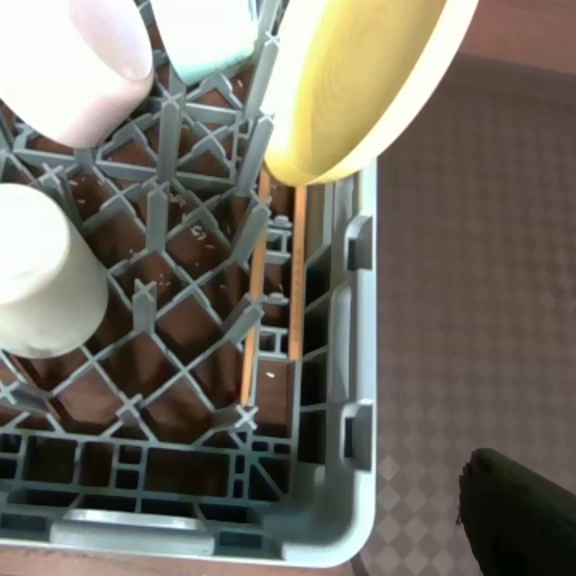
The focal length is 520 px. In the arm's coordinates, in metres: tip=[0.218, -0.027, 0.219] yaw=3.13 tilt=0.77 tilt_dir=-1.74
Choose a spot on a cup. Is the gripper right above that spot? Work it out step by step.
Cup: at (60, 50)
Going straight down, the gripper lands at: (164, 458)
Offset right in the picture ≈ -0.065 m
Offset up in the picture ≈ 0.190 m
Picture right, in the arm's axes = (cos(yaw), sin(yaw)) = (cos(3.13), sin(3.13)) = (-1.000, 0.012)
Picture up, in the arm's axes = (-sin(yaw), cos(yaw)) = (-0.012, -1.000)
Move = offset right * picture right + offset up * picture up = -0.065 * (-1.000, 0.012) + 0.190 * (-0.012, -1.000) = (0.063, -0.191) m
Target = tip + move = (0.218, -0.027) + (0.063, -0.191) = (0.281, -0.218) m
Distance to move = sqrt(0.063^2 + (-0.191)^2) = 0.201 m
Lined up (within 0.02 m)? 0.201 >= 0.02, so no
